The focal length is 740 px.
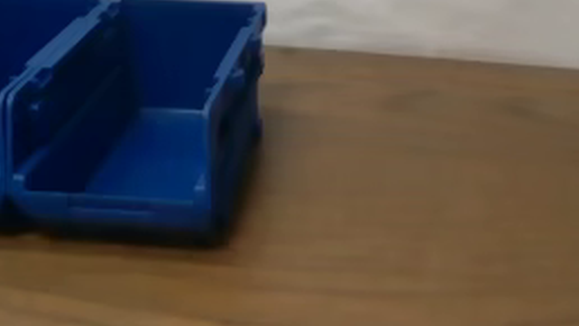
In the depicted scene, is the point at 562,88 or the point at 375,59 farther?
the point at 375,59

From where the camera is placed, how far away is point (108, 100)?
0.468 m

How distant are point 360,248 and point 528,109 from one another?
0.212 metres

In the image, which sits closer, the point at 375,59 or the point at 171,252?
the point at 171,252

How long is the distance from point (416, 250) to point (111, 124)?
0.207m

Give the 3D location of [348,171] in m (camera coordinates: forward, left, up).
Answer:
(0.458, -0.038, -0.006)

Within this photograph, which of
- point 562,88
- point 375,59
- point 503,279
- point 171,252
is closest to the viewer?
point 503,279

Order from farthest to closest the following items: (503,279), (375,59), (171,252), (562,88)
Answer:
(375,59), (562,88), (171,252), (503,279)

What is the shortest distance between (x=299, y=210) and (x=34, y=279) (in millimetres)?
139

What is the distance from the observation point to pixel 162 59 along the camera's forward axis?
50.2cm

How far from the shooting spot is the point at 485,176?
453 millimetres

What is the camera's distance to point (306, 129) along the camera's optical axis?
0.507 m

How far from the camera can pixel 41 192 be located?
378 mm

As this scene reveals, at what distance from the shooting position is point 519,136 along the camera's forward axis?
1.624 ft

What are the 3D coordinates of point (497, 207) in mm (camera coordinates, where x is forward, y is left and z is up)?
(421, -123, -27)

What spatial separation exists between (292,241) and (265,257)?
1.9 centimetres

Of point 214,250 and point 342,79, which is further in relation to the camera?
point 342,79

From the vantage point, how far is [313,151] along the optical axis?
1.574 ft

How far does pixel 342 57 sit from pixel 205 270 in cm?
27.9

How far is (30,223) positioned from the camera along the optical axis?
15.73 inches

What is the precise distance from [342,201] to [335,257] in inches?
2.08

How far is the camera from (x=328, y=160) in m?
0.471

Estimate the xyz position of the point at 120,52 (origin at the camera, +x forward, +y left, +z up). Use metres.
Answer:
(0.478, 0.103, 0.069)
